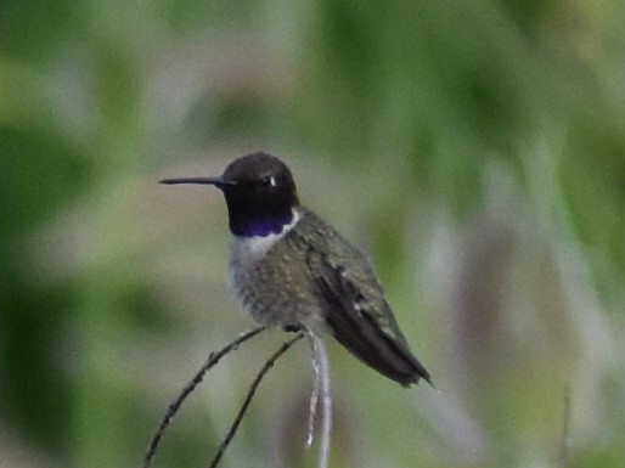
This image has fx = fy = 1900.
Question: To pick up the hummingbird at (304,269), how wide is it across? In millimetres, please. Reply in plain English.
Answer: To grasp the hummingbird at (304,269), the gripper must open about 30 millimetres.

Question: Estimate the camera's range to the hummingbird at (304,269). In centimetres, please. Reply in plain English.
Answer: The estimated depth of the hummingbird at (304,269) from the camera is 47.4 centimetres.

